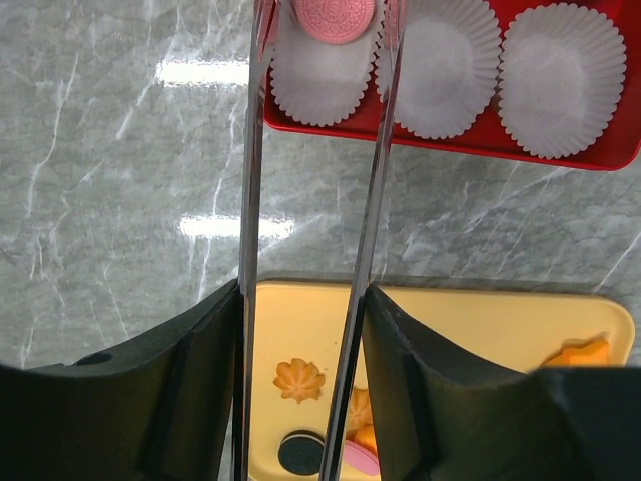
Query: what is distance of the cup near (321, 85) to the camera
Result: Close to 0.248 meters.
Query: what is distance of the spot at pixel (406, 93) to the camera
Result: Close to 0.249 meters.
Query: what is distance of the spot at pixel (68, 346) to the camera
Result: Close to 0.347 meters.
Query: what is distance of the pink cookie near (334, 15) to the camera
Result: Close to 0.221 meters.
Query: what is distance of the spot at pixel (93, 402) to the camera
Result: Close to 0.050 meters.
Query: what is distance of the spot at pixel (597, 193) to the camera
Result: Close to 0.268 meters.
